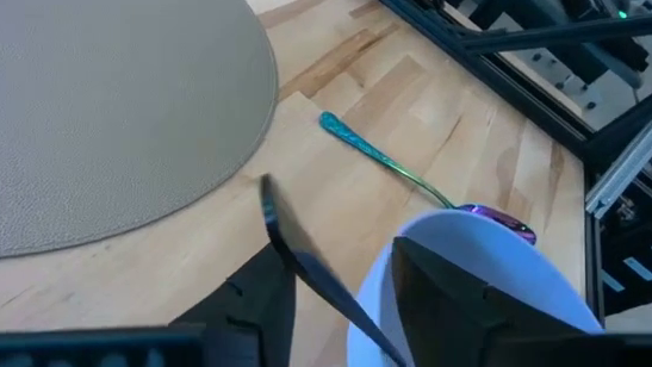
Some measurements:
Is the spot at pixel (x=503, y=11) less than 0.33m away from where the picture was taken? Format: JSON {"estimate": false}
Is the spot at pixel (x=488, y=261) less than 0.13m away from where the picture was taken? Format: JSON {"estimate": false}
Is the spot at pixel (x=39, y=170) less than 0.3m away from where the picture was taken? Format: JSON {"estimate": true}
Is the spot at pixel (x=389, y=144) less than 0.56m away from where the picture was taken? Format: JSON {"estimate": true}
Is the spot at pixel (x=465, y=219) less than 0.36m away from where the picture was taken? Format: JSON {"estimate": true}
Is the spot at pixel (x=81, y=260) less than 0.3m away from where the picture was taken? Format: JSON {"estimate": true}
